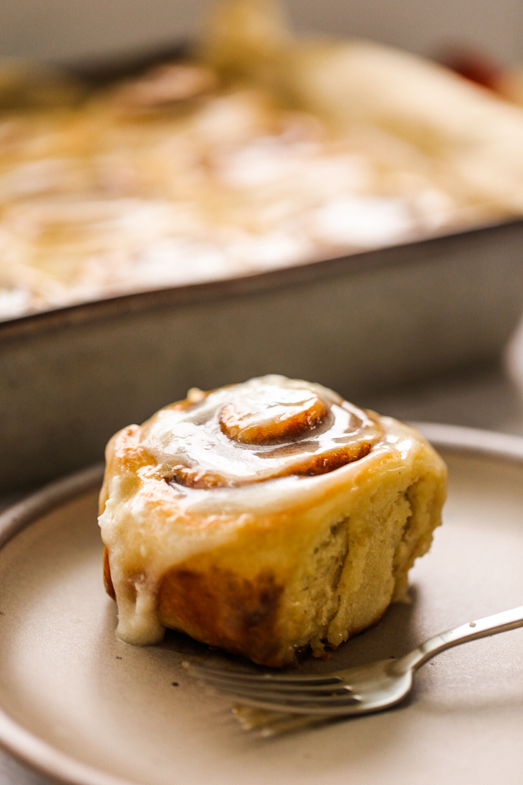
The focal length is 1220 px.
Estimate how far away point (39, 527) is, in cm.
31.8
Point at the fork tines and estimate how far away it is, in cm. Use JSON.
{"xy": [282, 691], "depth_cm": 26.6}
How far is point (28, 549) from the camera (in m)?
0.310
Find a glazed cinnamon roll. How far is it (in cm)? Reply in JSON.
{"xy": [263, 517], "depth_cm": 26.7}
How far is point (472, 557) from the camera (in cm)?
31.9
